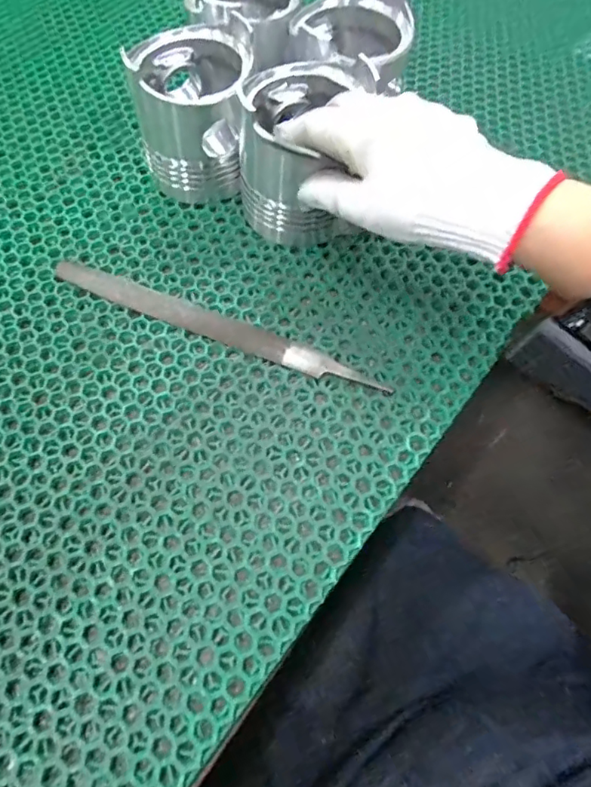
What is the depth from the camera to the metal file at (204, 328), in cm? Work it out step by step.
Edges: (56, 267), (393, 393)
Physical span across the view ~ 23.9 cm
Apparent span = sqrt((393 - 56)**2 + (393 - 267)**2) = 360 px
Focal length ~ 520 px
Depth = focal length * physical span / apparent span = 520 * 23.9 / 360 = 34.5 cm
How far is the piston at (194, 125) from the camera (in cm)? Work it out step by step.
Edges: (187, 25), (187, 203)
Physical span across the view ~ 13.0 cm
Apparent span = 203 - 25 = 178 px
Depth = focal length * physical span / apparent span = 520 * 13.0 / 178 = 38.0 cm
